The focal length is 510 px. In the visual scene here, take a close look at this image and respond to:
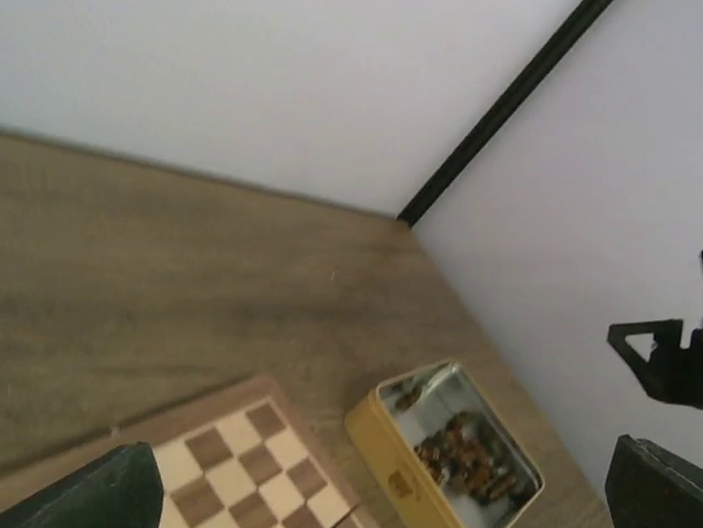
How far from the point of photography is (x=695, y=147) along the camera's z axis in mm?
731

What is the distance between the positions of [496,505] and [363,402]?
0.716ft

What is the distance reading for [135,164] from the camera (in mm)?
640

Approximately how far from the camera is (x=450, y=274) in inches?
39.37

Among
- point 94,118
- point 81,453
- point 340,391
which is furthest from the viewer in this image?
point 94,118

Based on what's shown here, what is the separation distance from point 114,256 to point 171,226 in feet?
0.312

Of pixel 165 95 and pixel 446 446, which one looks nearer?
pixel 446 446

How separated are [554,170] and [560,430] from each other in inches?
17.59

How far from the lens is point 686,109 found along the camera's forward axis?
744 millimetres

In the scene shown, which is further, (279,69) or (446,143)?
(446,143)

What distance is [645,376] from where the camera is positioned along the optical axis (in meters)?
0.373

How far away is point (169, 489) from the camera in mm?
349

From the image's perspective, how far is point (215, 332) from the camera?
0.516 meters

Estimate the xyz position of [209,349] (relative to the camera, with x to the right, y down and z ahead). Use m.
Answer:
(-0.137, 0.083, 0.496)

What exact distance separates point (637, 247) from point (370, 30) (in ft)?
1.703

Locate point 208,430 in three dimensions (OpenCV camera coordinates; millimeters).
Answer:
(-113, 131, 401)

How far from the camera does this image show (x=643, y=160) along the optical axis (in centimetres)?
77.9

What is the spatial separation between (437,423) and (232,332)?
27.6 cm

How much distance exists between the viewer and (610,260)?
799mm

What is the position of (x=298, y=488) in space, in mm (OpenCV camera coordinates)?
(-43, 183, 408)

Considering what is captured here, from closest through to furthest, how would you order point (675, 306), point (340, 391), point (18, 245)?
point (18, 245) → point (340, 391) → point (675, 306)

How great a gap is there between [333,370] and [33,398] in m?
0.296

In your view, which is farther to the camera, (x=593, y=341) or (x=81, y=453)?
(x=593, y=341)
